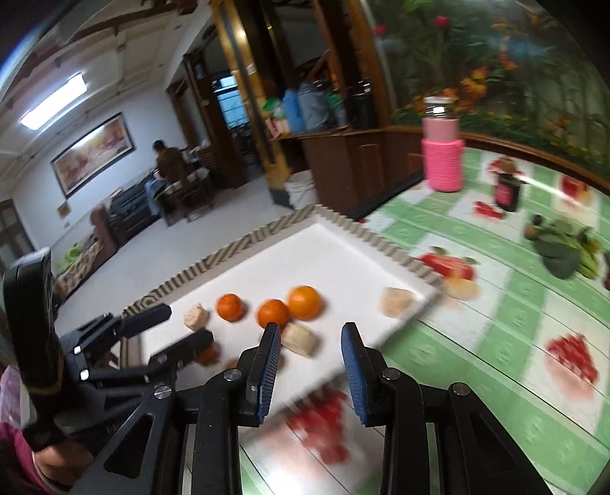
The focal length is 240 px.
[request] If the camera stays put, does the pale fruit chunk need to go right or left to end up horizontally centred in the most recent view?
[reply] left
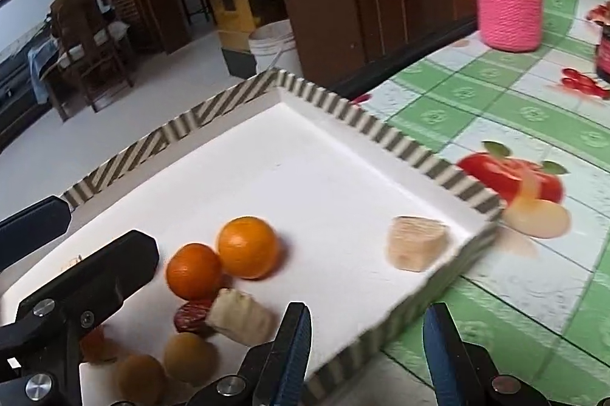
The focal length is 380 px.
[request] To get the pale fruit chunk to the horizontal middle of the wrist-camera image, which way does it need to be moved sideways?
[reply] left
